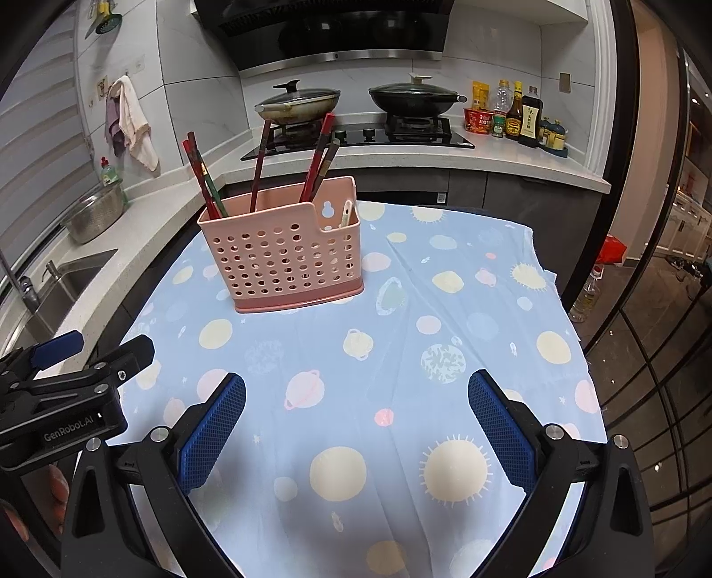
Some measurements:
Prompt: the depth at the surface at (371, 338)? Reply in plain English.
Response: The z-distance from the camera to the surface at (371, 338) is 32.2 cm.

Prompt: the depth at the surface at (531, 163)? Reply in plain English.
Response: The z-distance from the camera to the surface at (531, 163) is 64.9 cm.

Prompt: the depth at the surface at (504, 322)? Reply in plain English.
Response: The z-distance from the camera to the surface at (504, 322) is 32.3 cm.

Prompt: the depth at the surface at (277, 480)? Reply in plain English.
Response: The z-distance from the camera to the surface at (277, 480) is 20.8 cm.

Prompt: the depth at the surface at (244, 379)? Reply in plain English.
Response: The z-distance from the camera to the surface at (244, 379) is 28.8 cm.

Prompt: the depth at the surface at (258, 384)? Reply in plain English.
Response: The z-distance from the camera to the surface at (258, 384) is 28.4 cm.

